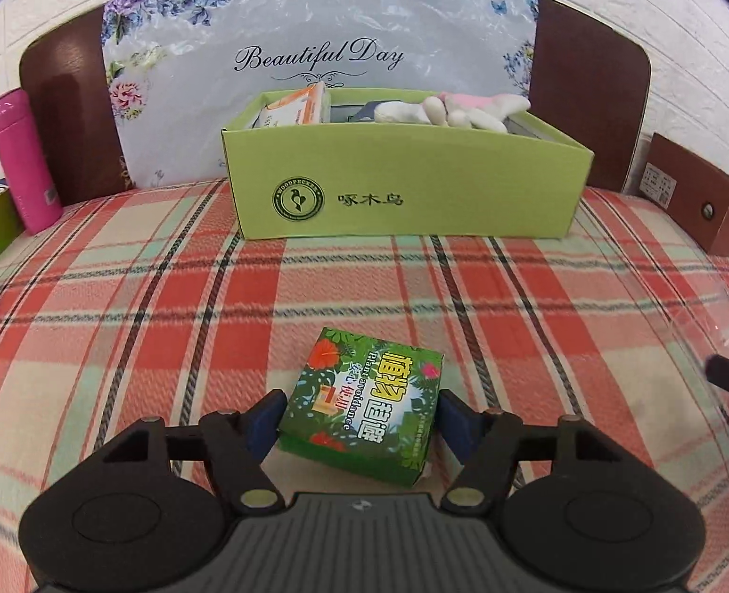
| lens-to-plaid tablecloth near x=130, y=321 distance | 19 cm |
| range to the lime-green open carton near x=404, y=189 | 24 cm |
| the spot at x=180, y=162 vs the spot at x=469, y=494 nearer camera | the spot at x=469, y=494 |
